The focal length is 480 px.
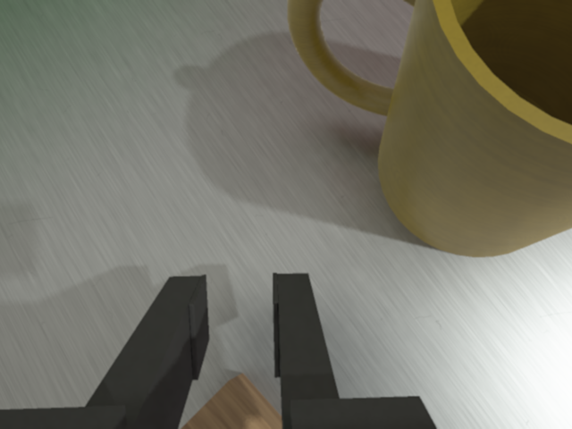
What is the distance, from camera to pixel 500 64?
0.18 m

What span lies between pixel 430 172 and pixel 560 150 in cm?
4.7

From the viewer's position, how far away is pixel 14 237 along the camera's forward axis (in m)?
0.20

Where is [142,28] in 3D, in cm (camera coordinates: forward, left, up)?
(21.9, 6.6, 8.5)

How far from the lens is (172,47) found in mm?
215

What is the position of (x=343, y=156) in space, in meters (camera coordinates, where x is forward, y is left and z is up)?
(0.195, -0.024, 0.024)

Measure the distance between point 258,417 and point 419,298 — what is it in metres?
0.07

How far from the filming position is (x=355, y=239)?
0.613ft

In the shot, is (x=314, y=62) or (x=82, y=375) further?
(x=82, y=375)

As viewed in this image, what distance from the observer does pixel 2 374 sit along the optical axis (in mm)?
189

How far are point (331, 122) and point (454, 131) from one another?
0.335 ft

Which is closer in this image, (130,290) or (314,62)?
(314,62)

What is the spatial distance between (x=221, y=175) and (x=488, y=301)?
0.377ft

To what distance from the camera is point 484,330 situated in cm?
17.5

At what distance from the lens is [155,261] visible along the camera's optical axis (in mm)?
193

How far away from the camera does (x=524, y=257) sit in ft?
0.59
